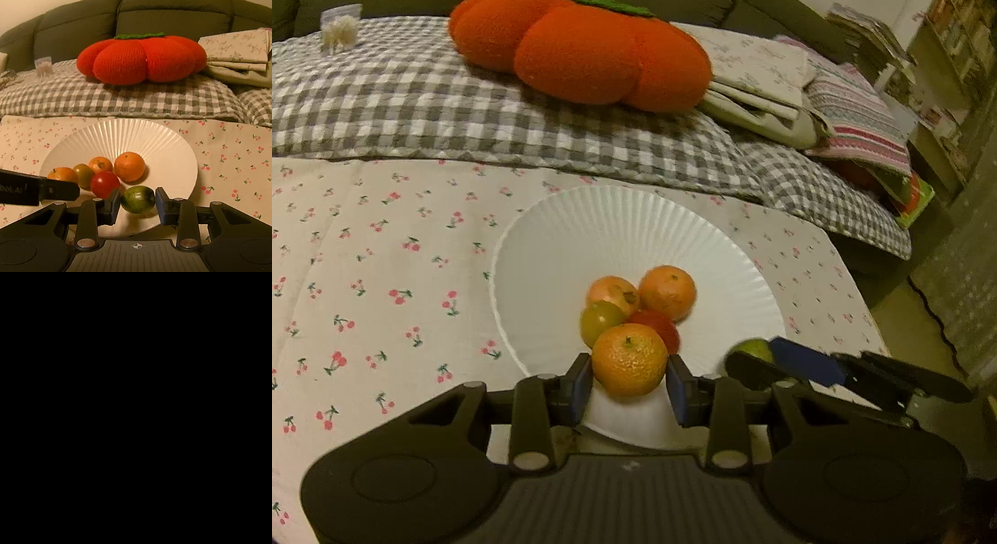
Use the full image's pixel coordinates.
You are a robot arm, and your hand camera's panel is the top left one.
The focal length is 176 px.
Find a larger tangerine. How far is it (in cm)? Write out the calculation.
Location: (130, 166)
Edge pixels: (119, 155), (140, 177)
Size in the image = √((140 − 119)² + (177 − 155)²) = 30 px
Actual size ≈ 4.1 cm
Depth = focal length × actual size / size in the image = 176 × 4.1 / 30 = 24.1 cm
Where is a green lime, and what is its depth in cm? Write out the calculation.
Location: (138, 199)
Edge pixels: (138, 185), (138, 214)
Size in the image = 214 − 185 = 29 px
Actual size ≈ 2.3 cm
Depth = focal length × actual size / size in the image = 176 × 2.3 / 29 = 14.0 cm
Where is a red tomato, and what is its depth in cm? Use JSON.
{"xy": [105, 184], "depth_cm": 20.7}
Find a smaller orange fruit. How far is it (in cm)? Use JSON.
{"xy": [100, 165], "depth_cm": 23.5}
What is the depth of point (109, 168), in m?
0.238
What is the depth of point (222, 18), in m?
0.586
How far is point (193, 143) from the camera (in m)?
0.308
